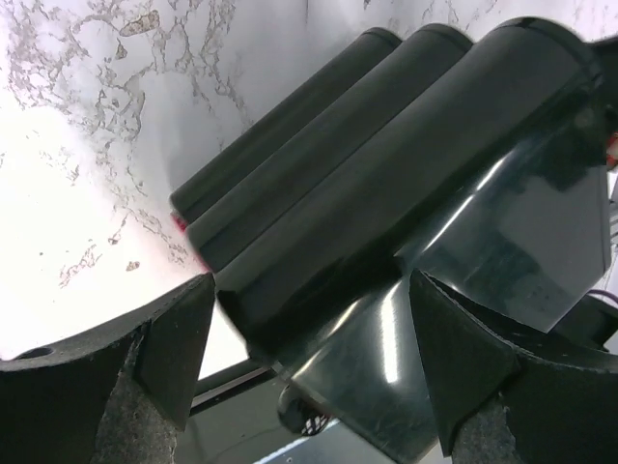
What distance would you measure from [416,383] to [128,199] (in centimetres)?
22.4

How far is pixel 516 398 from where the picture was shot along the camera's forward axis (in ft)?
0.233

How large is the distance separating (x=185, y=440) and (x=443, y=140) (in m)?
0.386

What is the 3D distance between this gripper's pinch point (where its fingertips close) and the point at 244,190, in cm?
6.6

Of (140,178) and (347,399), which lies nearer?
(347,399)

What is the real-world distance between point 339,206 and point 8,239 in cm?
23.2

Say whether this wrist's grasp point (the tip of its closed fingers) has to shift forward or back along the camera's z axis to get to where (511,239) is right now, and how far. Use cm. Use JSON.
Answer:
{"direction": "forward", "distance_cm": 2.2}

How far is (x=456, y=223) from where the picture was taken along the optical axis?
0.149 metres

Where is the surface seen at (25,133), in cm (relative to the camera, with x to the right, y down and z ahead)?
(-17.6, -6.0, 22.7)

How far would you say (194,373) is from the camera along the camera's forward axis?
0.124m

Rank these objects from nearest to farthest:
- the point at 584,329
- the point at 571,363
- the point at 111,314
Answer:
the point at 571,363 → the point at 111,314 → the point at 584,329

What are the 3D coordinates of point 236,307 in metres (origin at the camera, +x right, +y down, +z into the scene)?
(-0.030, 0.029, 0.145)

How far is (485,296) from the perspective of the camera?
0.589ft

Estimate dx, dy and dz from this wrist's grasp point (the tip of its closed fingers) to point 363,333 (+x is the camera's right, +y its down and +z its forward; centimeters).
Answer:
(2.1, 2.1, 0.0)

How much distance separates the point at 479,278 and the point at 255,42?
21.7cm

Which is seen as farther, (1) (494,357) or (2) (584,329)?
(2) (584,329)

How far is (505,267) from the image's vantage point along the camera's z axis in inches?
7.01

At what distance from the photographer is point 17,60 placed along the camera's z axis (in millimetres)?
213

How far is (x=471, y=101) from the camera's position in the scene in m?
0.148

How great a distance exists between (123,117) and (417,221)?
208 millimetres

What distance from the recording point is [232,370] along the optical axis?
38.0cm

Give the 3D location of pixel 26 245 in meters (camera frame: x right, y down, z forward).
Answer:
(-0.193, 0.008, 0.251)

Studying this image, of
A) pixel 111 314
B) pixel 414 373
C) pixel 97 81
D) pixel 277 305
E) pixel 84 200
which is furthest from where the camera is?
pixel 111 314

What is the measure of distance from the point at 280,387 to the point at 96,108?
0.320 metres

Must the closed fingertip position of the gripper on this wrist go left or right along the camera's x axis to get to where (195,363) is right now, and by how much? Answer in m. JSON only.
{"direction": "left", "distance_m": 0.038}

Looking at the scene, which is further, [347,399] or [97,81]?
[97,81]

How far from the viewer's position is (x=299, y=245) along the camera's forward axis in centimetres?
14.6
